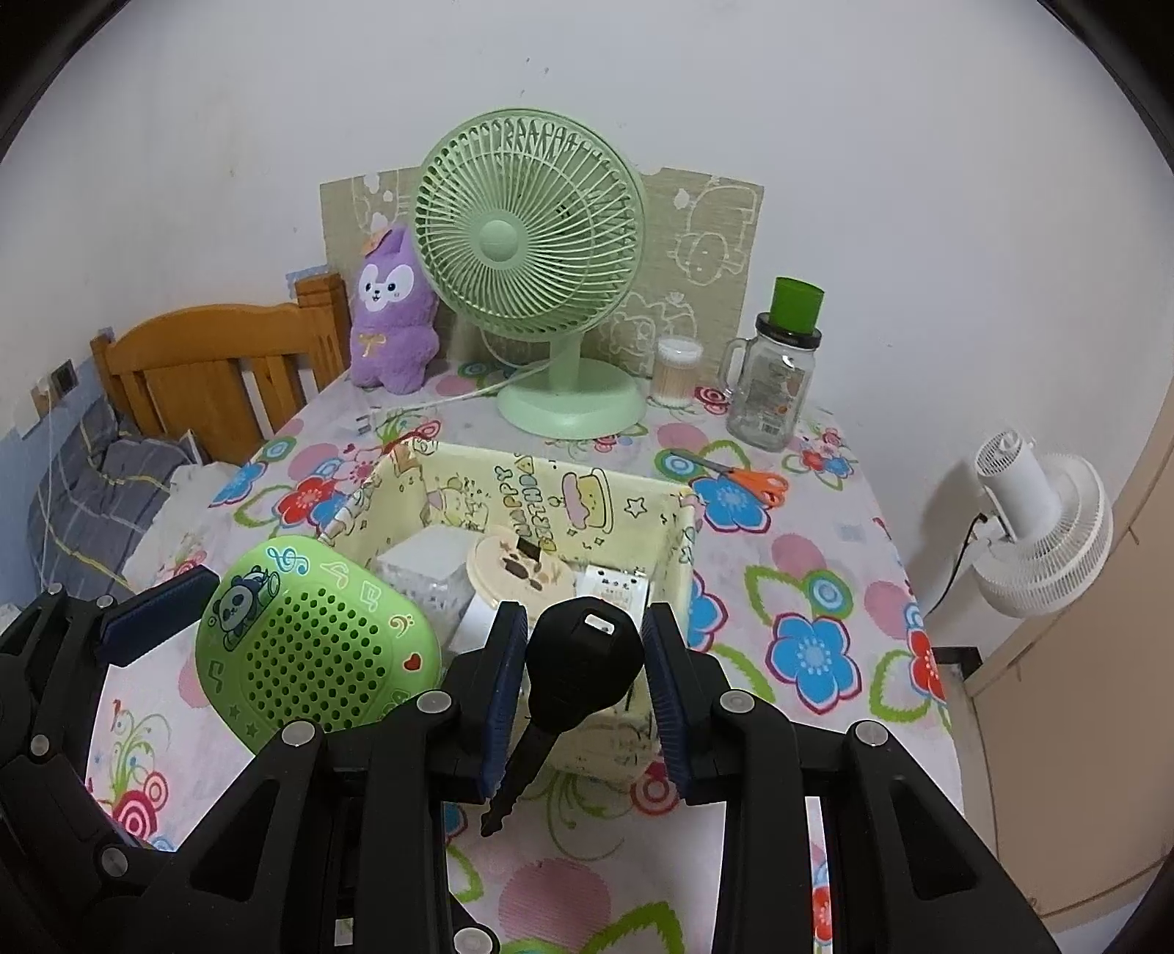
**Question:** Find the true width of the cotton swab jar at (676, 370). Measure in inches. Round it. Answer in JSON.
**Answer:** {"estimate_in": 2}

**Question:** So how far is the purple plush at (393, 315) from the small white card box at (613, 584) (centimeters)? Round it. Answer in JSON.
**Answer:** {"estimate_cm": 42}

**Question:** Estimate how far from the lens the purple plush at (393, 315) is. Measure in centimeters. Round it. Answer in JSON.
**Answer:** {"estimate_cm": 48}

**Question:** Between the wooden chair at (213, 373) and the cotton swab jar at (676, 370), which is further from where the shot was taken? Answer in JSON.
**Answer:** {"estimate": "wooden chair"}

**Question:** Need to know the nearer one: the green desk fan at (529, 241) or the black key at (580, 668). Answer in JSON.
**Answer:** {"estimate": "black key"}

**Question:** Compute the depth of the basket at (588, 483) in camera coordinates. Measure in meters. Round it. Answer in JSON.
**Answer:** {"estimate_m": 0.28}

